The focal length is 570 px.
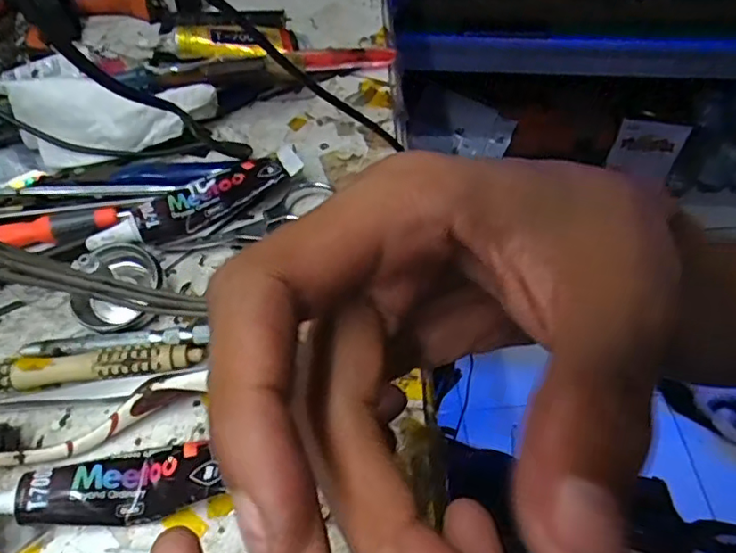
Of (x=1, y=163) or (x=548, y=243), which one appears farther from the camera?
(x=1, y=163)

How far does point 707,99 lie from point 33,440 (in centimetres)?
130.5

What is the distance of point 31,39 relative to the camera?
0.39 m

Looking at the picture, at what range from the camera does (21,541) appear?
0.21m

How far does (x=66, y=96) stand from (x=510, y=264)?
278 millimetres

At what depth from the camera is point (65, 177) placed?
0.31 metres

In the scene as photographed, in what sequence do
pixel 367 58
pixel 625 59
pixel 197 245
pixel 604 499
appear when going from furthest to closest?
pixel 625 59
pixel 367 58
pixel 197 245
pixel 604 499

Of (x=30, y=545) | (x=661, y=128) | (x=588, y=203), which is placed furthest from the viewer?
(x=661, y=128)

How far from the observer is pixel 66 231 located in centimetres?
28.8

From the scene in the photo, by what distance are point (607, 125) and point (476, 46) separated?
369mm

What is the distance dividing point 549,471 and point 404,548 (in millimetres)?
28

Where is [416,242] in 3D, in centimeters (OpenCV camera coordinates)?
(0.9, -0.7, 11.0)

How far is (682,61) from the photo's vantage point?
0.95 m

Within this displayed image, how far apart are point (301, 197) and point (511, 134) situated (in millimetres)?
1047

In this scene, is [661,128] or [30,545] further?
[661,128]

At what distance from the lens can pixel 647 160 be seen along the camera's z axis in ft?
4.01

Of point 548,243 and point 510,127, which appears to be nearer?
point 548,243

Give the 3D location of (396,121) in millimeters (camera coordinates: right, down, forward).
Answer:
(17, -91, 338)

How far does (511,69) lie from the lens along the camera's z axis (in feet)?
3.40

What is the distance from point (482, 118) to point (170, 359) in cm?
118.0

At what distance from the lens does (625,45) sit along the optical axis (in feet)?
3.23

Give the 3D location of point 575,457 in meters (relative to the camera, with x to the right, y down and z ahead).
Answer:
(0.029, 0.025, 0.080)

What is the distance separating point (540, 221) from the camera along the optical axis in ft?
0.40
